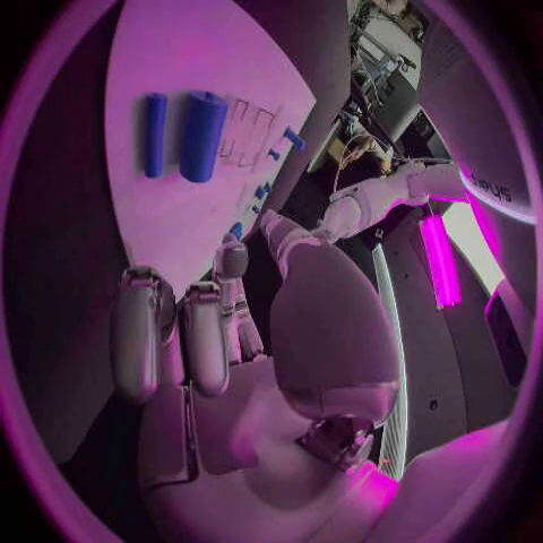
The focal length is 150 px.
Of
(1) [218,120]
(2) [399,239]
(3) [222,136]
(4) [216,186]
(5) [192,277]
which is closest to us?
(1) [218,120]

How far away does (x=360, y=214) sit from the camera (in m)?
0.357

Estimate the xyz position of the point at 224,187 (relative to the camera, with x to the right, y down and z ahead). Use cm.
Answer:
(-6.6, -10.4, 21.6)

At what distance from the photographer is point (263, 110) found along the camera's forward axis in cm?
13.7

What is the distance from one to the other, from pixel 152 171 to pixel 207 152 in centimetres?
4.5

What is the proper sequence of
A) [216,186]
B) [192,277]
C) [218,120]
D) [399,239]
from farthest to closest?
[399,239], [192,277], [216,186], [218,120]

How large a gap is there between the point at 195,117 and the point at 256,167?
19.0 cm

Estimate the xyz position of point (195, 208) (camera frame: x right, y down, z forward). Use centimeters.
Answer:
(-9.7, -6.7, 18.5)

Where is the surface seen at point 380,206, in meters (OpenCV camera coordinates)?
(0.323, -0.148, 0.349)

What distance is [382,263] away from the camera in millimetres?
2465

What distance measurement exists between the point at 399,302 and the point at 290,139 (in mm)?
2481

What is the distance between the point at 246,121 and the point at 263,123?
31 mm

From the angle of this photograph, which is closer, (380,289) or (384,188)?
(384,188)

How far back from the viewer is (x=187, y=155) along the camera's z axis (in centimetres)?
10.3

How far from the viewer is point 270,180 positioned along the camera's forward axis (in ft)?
1.228

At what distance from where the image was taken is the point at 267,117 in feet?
0.497

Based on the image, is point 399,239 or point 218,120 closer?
point 218,120

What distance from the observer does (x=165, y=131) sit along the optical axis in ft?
0.278

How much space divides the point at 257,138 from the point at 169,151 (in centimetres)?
11.6

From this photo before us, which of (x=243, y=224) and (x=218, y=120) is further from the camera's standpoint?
(x=243, y=224)

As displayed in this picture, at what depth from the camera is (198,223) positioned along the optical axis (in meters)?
0.214

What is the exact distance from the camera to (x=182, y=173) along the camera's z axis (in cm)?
11.5

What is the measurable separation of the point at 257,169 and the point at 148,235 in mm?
213
